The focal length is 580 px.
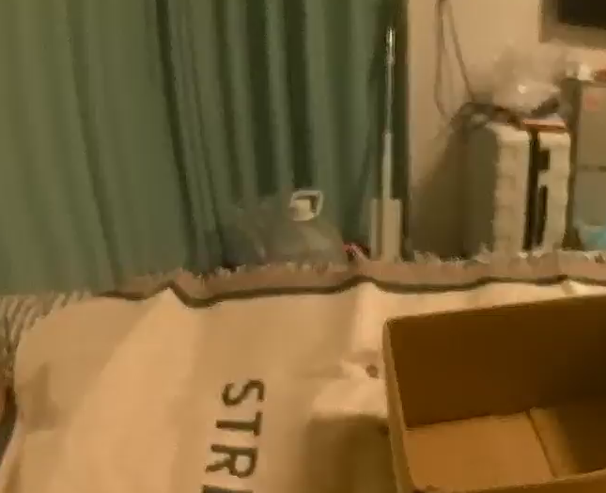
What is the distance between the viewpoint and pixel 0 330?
2.214 feet

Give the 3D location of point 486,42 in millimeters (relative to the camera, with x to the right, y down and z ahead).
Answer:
(649, -799, 2042)

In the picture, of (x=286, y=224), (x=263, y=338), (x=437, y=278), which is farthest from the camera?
(x=286, y=224)

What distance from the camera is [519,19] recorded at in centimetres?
198.9

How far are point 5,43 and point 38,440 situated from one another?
1.005m

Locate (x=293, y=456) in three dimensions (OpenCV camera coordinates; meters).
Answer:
(-0.011, 0.170, 0.453)

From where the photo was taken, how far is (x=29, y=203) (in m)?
1.233

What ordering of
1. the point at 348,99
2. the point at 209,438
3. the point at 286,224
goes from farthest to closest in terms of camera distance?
the point at 348,99 → the point at 286,224 → the point at 209,438

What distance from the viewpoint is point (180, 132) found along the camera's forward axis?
2.217 m

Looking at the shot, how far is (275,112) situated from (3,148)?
127.2 centimetres

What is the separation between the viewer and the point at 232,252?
7.655 feet

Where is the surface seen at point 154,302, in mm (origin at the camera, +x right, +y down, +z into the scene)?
(-169, 57, 644)

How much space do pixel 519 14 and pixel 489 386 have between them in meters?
1.942

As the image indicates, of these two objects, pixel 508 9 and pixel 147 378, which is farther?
pixel 508 9

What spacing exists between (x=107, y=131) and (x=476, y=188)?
1281mm

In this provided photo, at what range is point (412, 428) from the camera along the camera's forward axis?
0.464 meters

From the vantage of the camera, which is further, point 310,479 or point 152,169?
point 152,169

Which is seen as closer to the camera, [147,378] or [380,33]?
[147,378]

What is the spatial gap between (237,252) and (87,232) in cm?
83.2

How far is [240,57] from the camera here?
2182 millimetres

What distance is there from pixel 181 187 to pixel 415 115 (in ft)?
3.147

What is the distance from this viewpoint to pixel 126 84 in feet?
5.928

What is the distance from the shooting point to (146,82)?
6.509 feet
